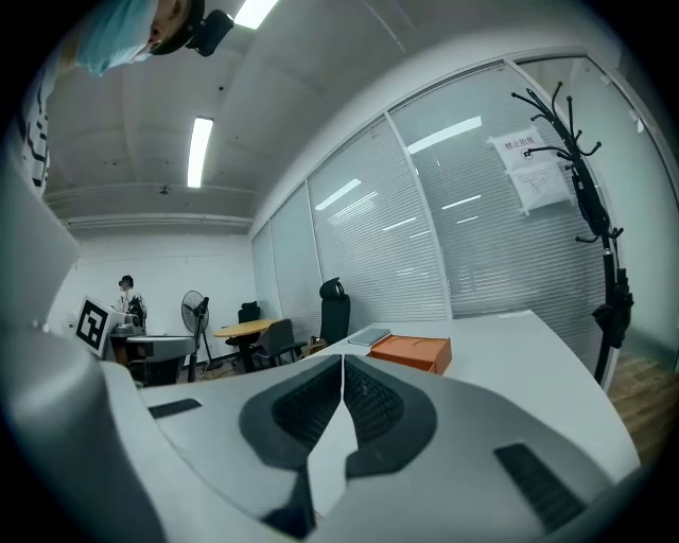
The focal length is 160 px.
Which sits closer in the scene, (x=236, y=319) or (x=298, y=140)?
(x=298, y=140)

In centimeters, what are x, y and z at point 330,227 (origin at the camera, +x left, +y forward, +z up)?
(10.6, 150.7, 45.0)

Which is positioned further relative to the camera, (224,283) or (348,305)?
(224,283)

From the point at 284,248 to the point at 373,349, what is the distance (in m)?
1.97

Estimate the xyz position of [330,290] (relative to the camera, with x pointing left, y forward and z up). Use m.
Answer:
(0.087, 1.253, -0.127)

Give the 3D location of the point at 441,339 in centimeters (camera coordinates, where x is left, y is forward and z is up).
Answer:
(-34.6, 47.7, -22.8)

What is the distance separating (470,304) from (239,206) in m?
4.37

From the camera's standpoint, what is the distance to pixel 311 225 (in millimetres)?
1694

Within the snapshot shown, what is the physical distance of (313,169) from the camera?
5.327 ft

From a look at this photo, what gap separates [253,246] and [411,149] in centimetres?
340.4

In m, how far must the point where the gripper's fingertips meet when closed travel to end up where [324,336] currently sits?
1.33

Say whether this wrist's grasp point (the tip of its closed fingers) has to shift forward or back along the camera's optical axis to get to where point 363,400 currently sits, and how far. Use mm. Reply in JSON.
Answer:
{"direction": "back", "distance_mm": 31}

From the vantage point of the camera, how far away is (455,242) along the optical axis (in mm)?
816

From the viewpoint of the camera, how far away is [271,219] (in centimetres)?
247.8

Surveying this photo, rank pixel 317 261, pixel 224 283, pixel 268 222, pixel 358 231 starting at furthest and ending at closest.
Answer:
pixel 224 283
pixel 268 222
pixel 317 261
pixel 358 231

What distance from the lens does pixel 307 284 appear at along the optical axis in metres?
1.84

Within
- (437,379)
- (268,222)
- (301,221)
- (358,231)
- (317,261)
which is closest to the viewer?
(437,379)

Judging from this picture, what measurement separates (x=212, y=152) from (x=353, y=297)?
133.05 inches

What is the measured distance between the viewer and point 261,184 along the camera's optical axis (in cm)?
280.2

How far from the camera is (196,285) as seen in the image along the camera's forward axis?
2520 mm

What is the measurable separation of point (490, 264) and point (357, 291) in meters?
0.96

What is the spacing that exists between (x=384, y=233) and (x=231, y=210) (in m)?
3.63

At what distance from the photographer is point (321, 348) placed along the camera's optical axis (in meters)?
1.20

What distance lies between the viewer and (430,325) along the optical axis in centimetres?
85.8

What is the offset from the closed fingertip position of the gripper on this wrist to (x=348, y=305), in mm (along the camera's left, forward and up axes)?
(-56, 979, -167)

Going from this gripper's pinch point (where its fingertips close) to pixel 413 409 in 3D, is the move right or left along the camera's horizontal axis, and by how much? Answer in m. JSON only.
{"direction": "right", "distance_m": 0.033}
